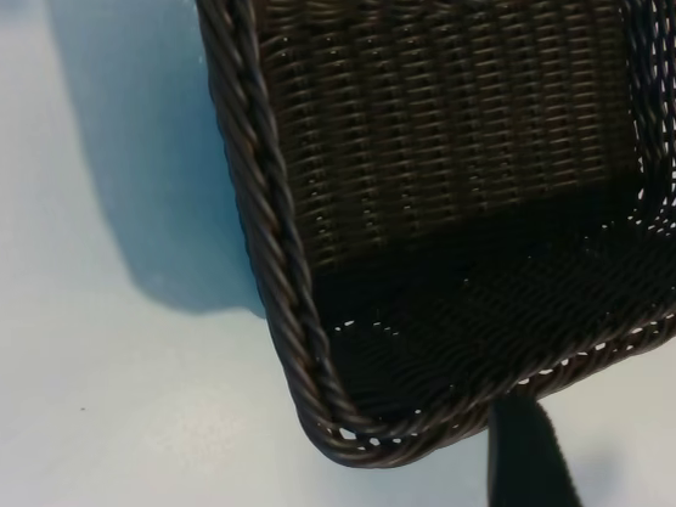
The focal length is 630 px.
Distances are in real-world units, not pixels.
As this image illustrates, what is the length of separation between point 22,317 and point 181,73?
0.122 meters

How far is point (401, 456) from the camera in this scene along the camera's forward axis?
22.7 centimetres

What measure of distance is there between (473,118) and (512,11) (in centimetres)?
6.0

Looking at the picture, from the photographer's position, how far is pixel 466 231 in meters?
0.332

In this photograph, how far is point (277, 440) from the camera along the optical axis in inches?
13.06

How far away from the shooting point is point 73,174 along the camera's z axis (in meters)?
0.264

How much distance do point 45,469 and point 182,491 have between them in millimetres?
64

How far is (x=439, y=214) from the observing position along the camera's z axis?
32.4 cm

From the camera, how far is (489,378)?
0.805ft

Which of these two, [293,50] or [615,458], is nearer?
[293,50]

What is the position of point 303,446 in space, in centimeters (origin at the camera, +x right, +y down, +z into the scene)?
(-1.8, 10.2, 33.8)

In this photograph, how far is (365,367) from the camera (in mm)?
264

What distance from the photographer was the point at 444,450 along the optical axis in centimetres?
37.3

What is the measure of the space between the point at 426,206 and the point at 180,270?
125 mm

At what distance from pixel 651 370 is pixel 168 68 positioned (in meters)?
0.352

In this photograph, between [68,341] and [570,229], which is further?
[570,229]

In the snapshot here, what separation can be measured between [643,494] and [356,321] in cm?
27.1

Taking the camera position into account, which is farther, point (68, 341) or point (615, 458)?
point (615, 458)

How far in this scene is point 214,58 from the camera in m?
0.193

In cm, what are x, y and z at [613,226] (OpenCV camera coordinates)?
(16.1, -1.6, 36.5)

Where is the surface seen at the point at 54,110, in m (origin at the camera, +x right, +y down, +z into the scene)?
(-0.114, -0.058, 0.256)
